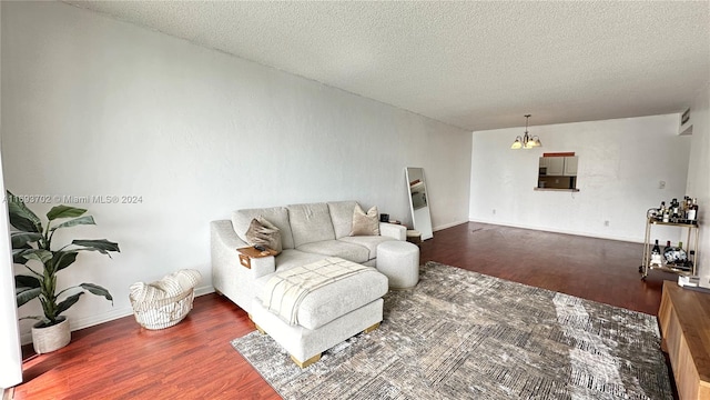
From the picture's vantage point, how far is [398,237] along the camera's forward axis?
3.92 m

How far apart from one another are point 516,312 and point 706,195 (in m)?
2.91

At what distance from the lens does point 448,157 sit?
7.02m

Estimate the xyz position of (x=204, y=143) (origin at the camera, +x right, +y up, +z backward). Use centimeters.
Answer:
(-155, 58, -299)

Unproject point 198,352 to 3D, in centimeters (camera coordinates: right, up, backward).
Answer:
(-114, -111, -210)

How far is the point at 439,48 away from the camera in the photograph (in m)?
2.84

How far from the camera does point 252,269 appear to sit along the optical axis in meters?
2.44

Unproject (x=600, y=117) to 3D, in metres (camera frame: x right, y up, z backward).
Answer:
(4.95, 1.67, -5.82)

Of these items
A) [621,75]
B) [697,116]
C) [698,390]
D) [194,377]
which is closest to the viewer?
[698,390]

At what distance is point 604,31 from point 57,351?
4.95m

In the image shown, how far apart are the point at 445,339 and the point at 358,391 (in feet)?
2.94

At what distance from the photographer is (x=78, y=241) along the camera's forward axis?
80.5 inches

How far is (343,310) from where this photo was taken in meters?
2.09

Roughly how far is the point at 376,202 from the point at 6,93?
4284 millimetres

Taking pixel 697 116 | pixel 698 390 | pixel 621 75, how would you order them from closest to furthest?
1. pixel 698 390
2. pixel 621 75
3. pixel 697 116

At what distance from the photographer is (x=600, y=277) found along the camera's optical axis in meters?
3.84

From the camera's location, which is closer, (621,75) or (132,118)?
(132,118)

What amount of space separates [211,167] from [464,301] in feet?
9.82

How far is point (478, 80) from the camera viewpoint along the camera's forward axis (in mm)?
3754

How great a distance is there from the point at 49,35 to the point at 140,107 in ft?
2.27

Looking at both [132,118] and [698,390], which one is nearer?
[698,390]

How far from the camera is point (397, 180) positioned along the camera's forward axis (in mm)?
5566

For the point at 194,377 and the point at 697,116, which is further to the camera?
the point at 697,116
